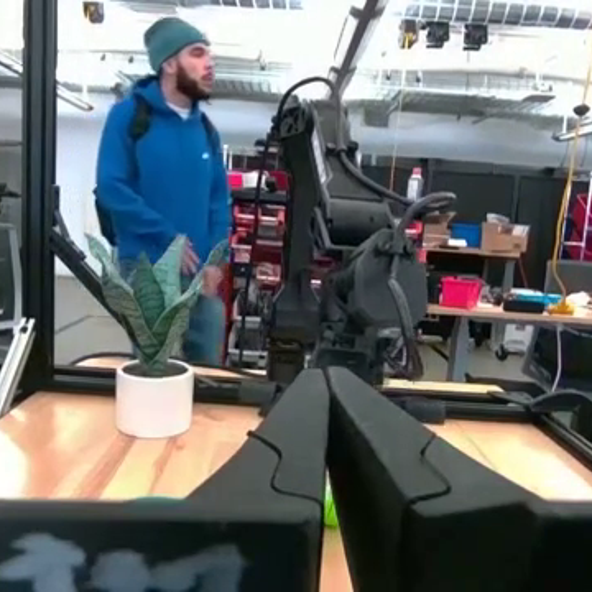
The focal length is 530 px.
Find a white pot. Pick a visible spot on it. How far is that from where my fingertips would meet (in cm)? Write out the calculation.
Where the fingertips would meet: at (322, 389), depth ≈ 10.9 cm
White pot: at (153, 400), depth ≈ 63.7 cm
Ahead = object depth − fingertip depth = 63.7 − 10.9 = 52.8 cm
Right of the fingertips ≈ -15.1 cm
Down from the fingertips ≈ 10.4 cm
Total distance = √(ahead² + right² + down²) = √(52.8² + (-15.1)² + 10.4²) = 55.9 cm
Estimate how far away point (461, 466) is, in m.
0.064
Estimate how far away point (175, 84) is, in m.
1.597
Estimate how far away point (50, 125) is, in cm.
73.6
